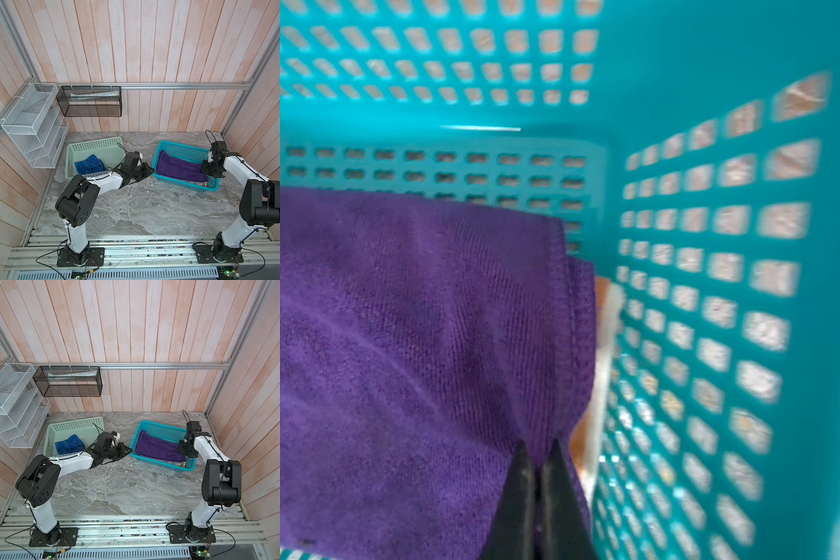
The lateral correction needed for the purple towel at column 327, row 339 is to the left.
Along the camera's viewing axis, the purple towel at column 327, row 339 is 0.130 meters out.
